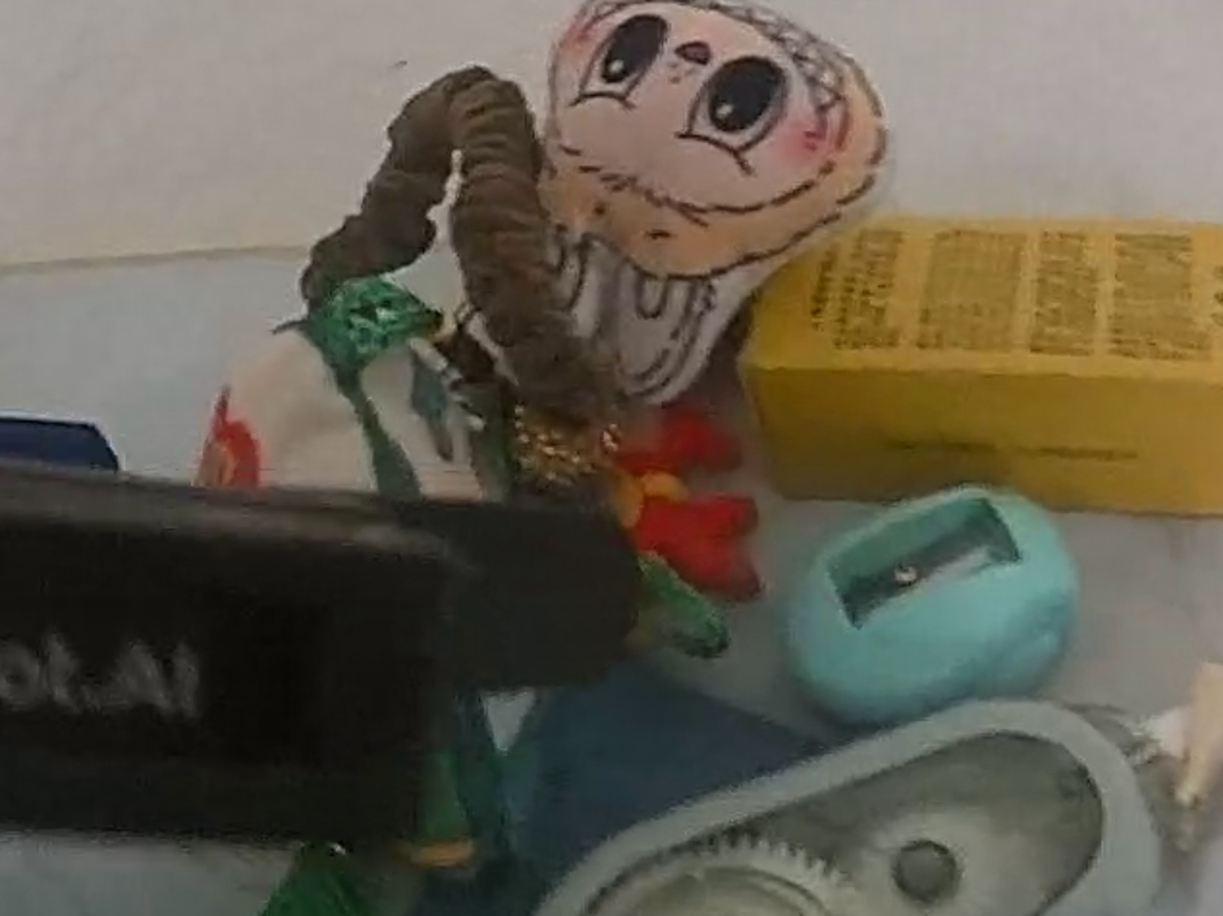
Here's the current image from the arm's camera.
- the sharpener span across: 4 centimetres.
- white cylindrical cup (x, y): White cylindrical cup not found.
